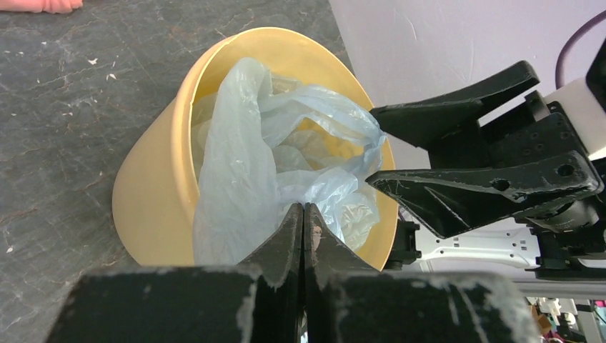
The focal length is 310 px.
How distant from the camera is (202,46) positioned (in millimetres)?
494

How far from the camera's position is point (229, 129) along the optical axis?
0.175 meters

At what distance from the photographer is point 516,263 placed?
492 mm

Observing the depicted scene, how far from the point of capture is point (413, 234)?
1.704 ft

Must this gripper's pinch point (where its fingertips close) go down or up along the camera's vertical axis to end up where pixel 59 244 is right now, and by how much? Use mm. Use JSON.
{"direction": "down", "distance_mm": 56}

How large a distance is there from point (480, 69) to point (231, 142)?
68.2 cm

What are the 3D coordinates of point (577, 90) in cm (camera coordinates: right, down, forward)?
(18.2, -5.5, 20.6)

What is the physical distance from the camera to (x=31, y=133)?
1.044 feet

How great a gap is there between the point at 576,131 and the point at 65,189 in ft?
1.489

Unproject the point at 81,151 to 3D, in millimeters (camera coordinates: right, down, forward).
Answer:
(-256, -24, 346)

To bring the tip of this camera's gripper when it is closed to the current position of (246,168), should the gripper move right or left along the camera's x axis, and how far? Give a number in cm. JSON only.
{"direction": "left", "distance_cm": 3.1}

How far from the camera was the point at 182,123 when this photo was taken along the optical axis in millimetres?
181

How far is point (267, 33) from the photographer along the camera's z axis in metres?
0.249

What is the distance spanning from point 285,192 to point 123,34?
1.281ft

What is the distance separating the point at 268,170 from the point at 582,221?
0.840 feet

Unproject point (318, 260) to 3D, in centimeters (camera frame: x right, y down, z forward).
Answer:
(0.3, 2.3, 8.1)

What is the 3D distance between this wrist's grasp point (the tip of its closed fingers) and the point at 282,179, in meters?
0.030

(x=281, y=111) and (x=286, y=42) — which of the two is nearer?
(x=281, y=111)

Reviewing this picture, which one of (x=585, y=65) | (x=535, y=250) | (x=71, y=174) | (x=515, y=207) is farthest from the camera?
(x=585, y=65)

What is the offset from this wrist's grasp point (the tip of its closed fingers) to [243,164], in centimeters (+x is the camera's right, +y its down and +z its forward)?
(-3.3, -2.3, 1.8)

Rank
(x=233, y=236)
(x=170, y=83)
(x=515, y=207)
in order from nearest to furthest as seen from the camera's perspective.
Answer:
1. (x=233, y=236)
2. (x=515, y=207)
3. (x=170, y=83)

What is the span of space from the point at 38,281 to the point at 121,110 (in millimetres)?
206

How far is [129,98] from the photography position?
15.58 inches

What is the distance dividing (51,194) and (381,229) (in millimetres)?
343

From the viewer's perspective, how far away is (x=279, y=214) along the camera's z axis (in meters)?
0.157

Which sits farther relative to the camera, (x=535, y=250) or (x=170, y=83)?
(x=535, y=250)

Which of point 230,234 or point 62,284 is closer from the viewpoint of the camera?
point 230,234
